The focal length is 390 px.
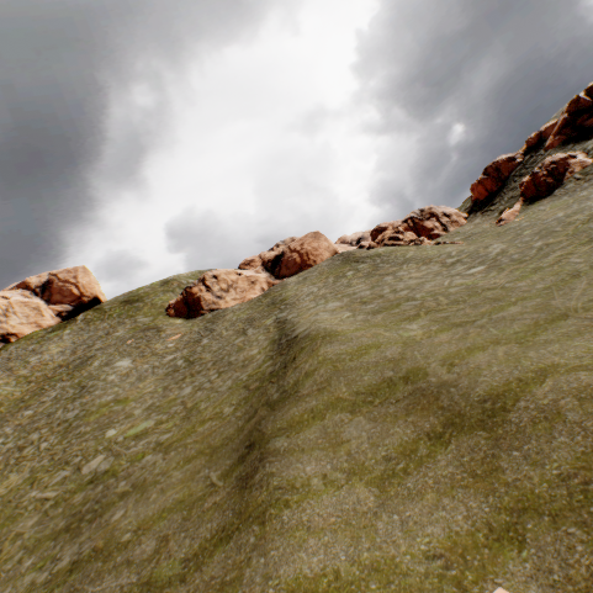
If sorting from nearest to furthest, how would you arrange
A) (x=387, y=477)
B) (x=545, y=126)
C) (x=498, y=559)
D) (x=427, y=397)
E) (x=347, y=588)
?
(x=498, y=559), (x=347, y=588), (x=387, y=477), (x=427, y=397), (x=545, y=126)

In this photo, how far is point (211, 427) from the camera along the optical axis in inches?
779

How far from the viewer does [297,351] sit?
2087 cm

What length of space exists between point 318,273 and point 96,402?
23243mm

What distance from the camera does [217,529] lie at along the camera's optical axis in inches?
458

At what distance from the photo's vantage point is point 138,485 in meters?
18.0

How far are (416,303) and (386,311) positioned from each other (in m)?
1.74

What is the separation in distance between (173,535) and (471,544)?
9.02 meters

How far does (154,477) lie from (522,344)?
1543cm

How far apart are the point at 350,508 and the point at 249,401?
36.0 feet

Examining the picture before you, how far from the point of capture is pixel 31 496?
22.9 metres

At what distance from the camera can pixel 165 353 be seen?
40877 mm

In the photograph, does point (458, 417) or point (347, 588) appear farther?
point (458, 417)

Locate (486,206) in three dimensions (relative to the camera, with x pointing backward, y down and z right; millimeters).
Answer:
(-46790, -11340, 23952)

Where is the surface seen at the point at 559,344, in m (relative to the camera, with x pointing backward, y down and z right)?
(-11.64, 1.48, 8.13)

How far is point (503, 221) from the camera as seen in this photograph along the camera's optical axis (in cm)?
3574

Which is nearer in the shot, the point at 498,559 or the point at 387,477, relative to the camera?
the point at 498,559

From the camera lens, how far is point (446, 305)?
19.8 meters

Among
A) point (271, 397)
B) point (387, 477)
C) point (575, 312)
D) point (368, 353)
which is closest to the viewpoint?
point (387, 477)

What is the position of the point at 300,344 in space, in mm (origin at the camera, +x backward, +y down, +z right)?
(-21678, 2521, 286)

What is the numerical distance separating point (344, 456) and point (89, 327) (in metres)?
61.2

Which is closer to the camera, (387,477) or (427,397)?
(387,477)

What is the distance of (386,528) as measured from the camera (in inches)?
345
